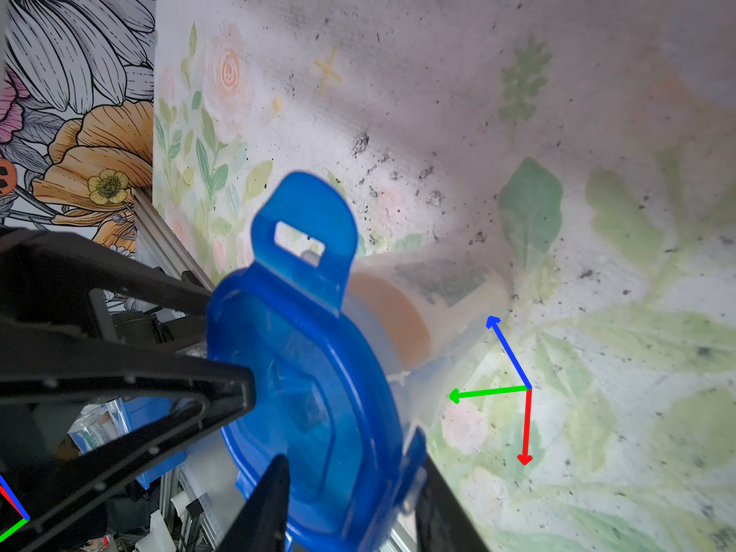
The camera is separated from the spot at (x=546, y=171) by 16.9 cm.
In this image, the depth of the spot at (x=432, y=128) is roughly 19.9 cm.
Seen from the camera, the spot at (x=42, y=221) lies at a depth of 46.2 cm.
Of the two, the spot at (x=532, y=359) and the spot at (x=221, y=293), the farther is the spot at (x=532, y=359).
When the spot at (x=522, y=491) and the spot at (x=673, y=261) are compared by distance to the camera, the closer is the spot at (x=673, y=261).
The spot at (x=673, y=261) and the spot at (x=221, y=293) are 19.1 cm apart.
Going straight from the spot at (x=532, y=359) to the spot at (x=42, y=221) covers 68.6 cm.
